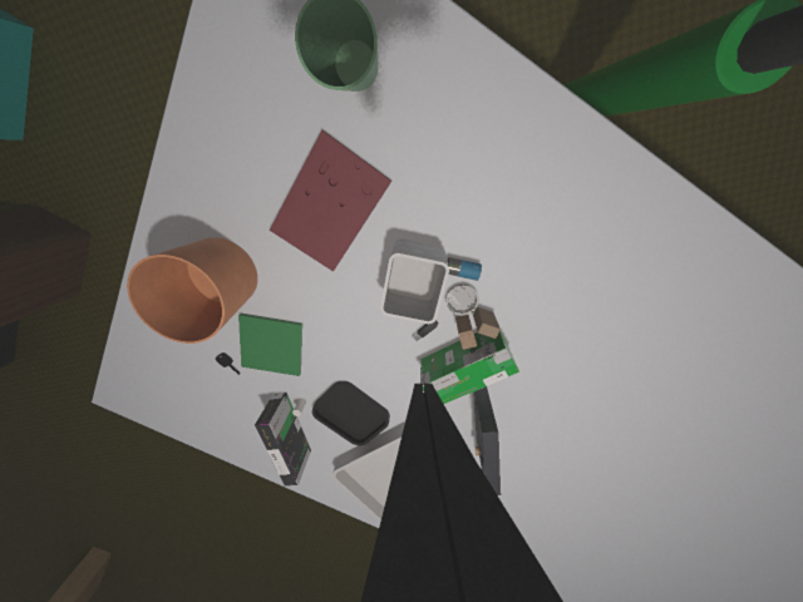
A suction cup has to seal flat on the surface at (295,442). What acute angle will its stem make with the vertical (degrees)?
90
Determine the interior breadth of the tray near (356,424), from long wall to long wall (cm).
8.9
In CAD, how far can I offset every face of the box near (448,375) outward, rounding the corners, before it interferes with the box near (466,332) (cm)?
0.9
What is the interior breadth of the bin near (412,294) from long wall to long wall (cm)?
7.2
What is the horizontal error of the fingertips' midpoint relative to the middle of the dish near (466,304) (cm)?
14.3
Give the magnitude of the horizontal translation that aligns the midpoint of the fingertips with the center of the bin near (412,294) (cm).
8.7
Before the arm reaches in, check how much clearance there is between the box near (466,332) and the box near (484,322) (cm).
0.6
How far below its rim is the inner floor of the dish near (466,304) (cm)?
0.9
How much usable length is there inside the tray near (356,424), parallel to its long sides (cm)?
11.6
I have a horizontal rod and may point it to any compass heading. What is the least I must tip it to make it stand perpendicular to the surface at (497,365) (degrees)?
90
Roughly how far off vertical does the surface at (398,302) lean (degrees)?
0
